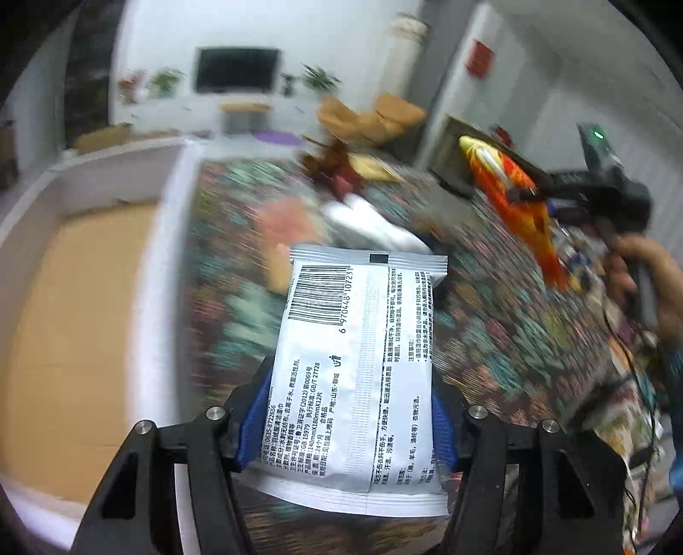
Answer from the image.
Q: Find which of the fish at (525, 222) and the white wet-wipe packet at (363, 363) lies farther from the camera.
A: the fish
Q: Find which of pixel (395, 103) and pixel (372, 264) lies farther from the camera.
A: pixel (395, 103)
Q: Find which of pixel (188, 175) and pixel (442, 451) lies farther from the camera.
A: pixel (188, 175)
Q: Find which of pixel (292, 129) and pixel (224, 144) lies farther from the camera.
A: pixel (292, 129)
